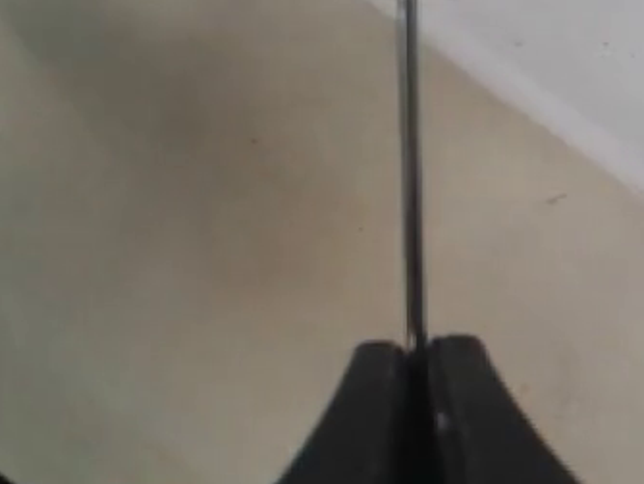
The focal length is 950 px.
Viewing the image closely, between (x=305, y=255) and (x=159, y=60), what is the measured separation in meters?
0.064

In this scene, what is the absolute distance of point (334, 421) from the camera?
3.85 inches

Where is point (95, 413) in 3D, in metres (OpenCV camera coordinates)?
(-0.065, 0.049, 0.291)

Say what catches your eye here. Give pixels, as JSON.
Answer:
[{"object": "skewer", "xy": [409, 159]}]

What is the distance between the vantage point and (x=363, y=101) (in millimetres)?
226

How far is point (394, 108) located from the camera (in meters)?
0.223

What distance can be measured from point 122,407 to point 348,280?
0.282ft

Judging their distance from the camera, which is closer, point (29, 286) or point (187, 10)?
point (187, 10)

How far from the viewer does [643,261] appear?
204mm

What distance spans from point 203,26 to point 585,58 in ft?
0.321

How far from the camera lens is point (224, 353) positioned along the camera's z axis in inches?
10.39

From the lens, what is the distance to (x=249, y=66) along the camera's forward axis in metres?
0.238

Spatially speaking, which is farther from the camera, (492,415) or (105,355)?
(105,355)

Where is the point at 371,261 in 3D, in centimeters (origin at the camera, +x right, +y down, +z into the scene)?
(1.2, 0.5, 23.6)

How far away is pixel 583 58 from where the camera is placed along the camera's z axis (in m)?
0.197

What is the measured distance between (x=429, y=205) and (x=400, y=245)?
0.013 meters

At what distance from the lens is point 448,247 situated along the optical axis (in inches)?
8.87

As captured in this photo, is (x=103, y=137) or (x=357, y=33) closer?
(x=357, y=33)
